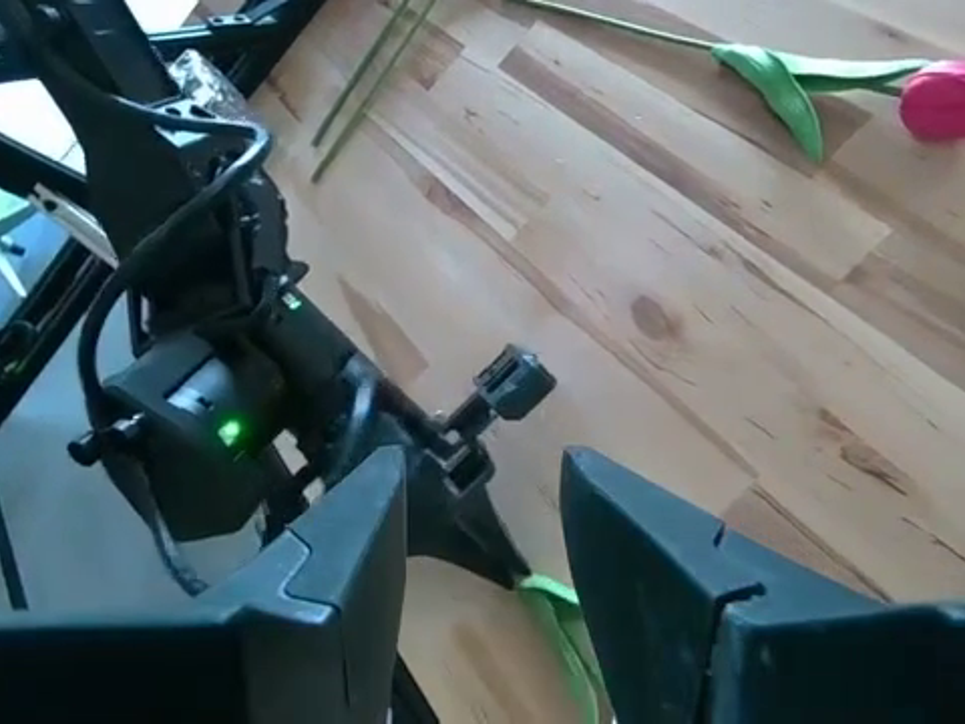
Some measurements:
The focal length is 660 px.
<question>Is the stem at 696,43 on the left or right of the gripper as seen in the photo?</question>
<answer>right</answer>
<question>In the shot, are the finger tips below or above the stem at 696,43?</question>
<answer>below</answer>
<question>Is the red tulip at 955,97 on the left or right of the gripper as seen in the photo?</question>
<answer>right</answer>
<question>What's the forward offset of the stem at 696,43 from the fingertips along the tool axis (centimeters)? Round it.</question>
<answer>~35 centimeters</answer>
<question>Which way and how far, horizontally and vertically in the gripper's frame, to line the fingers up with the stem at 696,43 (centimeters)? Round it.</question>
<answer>15 centimeters to the right, 10 centimeters up</answer>
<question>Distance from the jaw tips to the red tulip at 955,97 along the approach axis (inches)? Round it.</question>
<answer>~9 inches</answer>
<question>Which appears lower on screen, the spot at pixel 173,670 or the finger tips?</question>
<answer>the spot at pixel 173,670</answer>
